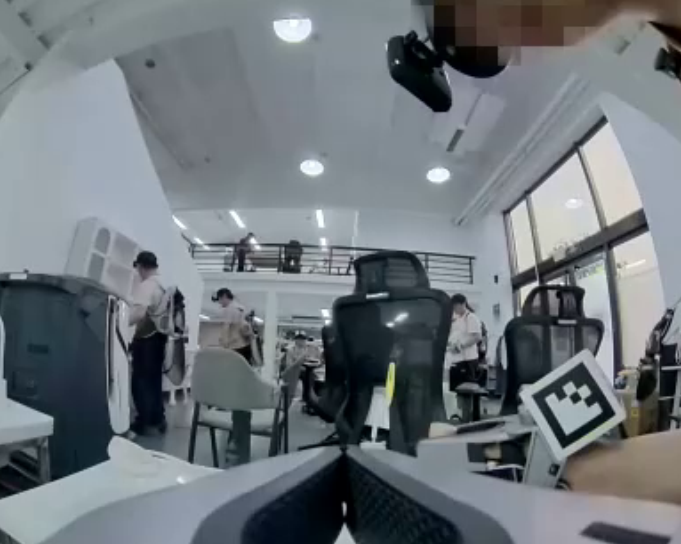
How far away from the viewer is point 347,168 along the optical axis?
584.7cm

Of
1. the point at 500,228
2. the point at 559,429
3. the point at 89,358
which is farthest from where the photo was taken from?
the point at 500,228

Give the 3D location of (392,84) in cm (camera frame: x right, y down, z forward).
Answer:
(84.9, -317.8, 415.7)

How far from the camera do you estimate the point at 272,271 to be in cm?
619.8

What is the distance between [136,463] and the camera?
42.2 cm

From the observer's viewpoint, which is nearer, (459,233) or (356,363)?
(356,363)

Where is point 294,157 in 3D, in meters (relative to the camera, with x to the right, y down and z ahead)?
(-0.984, -2.506, 5.713)

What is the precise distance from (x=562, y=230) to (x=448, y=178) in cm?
258.1

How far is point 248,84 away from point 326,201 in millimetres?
3212

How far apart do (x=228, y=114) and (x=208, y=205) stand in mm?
2809

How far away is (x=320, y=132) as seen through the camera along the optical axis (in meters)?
5.154

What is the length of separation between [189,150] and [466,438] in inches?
278.04

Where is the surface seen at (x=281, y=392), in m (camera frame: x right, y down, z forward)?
(-0.293, 0.589, 1.221)

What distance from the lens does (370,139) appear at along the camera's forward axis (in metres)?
5.201

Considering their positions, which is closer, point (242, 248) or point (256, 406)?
point (256, 406)

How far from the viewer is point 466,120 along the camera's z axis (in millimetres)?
4264

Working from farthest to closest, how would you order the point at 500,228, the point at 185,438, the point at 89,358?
the point at 500,228 > the point at 185,438 > the point at 89,358

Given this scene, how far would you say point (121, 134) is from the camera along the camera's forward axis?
2329mm

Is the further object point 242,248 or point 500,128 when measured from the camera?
point 242,248

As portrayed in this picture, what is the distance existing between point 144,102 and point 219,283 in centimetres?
412.6

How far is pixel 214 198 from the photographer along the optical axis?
6.769m

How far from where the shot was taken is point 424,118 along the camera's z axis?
15.191 feet

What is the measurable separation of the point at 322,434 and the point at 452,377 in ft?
5.652
